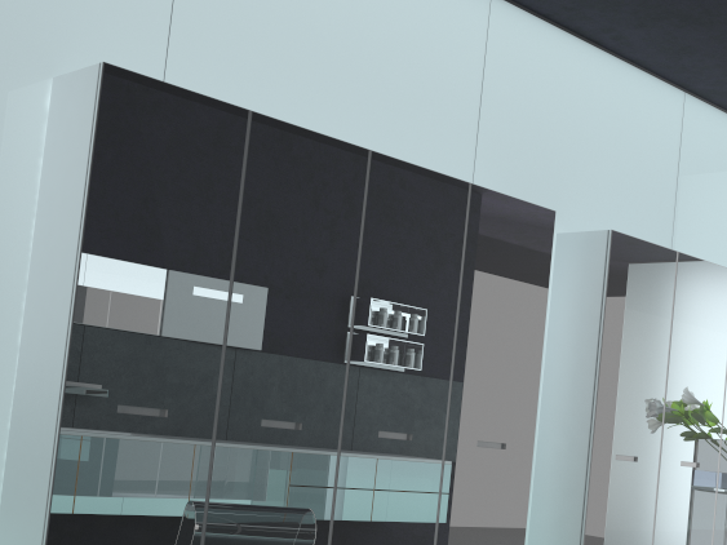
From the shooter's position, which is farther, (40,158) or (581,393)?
(581,393)

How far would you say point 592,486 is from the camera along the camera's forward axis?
634cm

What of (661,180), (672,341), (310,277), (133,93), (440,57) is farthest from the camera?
(661,180)

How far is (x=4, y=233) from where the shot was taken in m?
4.49

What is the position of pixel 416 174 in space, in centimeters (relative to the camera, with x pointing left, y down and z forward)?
(-25, -46, 546)

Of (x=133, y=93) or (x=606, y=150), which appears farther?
(x=606, y=150)

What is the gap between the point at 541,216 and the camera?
609 cm

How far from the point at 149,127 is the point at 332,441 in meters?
1.59

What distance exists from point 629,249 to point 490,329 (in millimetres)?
1299

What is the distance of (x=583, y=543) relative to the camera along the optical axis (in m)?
6.28

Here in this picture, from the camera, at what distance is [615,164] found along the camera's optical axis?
284 inches

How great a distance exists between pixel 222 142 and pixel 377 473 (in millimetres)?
1670

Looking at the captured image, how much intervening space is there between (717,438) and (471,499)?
7.67 ft

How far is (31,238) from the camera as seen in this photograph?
456 centimetres

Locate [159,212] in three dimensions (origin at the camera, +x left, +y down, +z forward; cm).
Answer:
(79, -23, 450)

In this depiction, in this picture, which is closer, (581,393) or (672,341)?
(581,393)

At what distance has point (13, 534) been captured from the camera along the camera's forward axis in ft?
14.1

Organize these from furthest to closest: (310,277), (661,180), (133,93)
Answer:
(661,180) > (310,277) > (133,93)

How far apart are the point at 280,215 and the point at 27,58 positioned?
3.86 ft

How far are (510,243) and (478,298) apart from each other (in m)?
0.38

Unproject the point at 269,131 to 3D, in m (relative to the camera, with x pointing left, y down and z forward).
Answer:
(0.40, -0.59, 4.88)

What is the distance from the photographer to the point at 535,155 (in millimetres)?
6693

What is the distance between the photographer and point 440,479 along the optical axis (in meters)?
5.52
